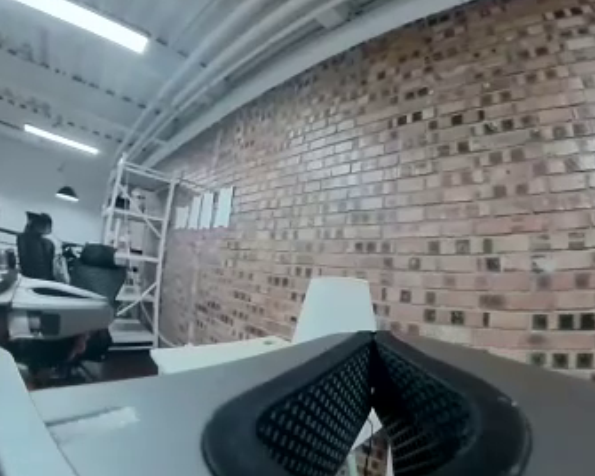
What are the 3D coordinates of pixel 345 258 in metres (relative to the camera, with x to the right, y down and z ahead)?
(0.199, 0.089, 1.128)

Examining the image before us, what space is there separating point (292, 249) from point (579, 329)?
122.0cm

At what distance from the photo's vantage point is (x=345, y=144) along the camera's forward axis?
47.59 inches

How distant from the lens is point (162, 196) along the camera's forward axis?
124.53 inches

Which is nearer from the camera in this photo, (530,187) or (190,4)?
(530,187)

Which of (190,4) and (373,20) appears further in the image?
(190,4)

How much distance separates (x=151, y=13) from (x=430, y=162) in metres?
2.556

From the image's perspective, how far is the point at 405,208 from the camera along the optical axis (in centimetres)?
93.9

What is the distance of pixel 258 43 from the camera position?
66.92 inches

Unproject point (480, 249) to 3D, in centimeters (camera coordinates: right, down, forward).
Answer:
(57.1, 5.2, 72.1)

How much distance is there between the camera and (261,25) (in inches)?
53.73

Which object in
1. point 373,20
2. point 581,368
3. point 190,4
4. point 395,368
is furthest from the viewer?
point 190,4

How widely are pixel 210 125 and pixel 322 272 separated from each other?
80.29 inches

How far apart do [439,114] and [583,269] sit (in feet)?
2.467

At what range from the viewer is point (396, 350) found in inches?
3.60

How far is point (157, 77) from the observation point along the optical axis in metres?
2.688

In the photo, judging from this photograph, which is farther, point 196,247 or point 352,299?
point 196,247

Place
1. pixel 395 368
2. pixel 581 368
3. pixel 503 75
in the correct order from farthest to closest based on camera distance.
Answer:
1. pixel 503 75
2. pixel 581 368
3. pixel 395 368

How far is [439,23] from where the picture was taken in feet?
2.896

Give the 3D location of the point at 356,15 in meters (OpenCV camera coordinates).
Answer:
(0.295, -1.418, 1.339)

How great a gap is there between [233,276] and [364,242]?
3.287 ft

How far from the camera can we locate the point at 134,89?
9.814 ft

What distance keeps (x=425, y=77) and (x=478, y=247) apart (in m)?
0.762
